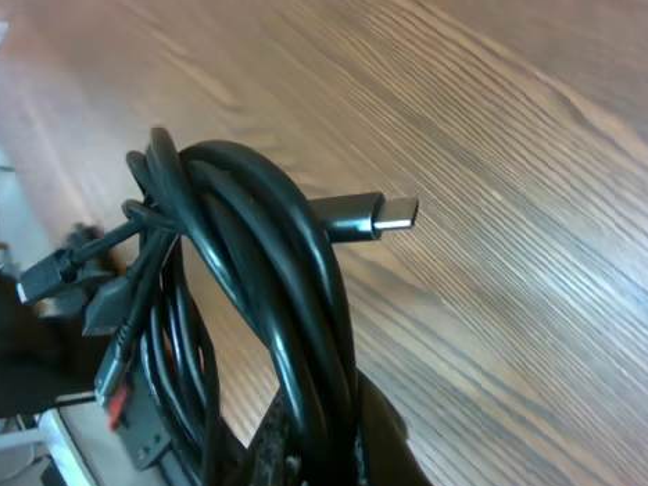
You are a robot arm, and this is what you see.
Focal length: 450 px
**Question:** Which is farther out, the point at column 49, row 20 or the point at column 390, row 471?
**Answer:** The point at column 49, row 20.

**Question:** Which is farther out, the point at column 394, row 78 or the point at column 547, row 379?
**Answer:** The point at column 394, row 78.

**Question:** Which is farther out, the point at column 587, row 135 or the point at column 88, row 414?
**Answer:** The point at column 88, row 414.

**Question:** Quick check: how far is the point at column 88, row 414 from the point at column 547, row 379? (in centimetres) Round it.
**Answer:** About 170cm.

**Question:** Looking at this photo, what's the depth of the point at column 598, row 261? (in centimetres) Round it.
**Answer:** About 27cm.

**Question:** Determine the distance from the point at column 598, row 261 to the point at column 390, row 471. (in centimetres) Round it.
**Answer:** About 26cm.

**Question:** Could you work out the distance between the point at column 587, row 135 and the point at column 394, row 78? (in centimetres) Round it.
**Answer:** About 15cm.

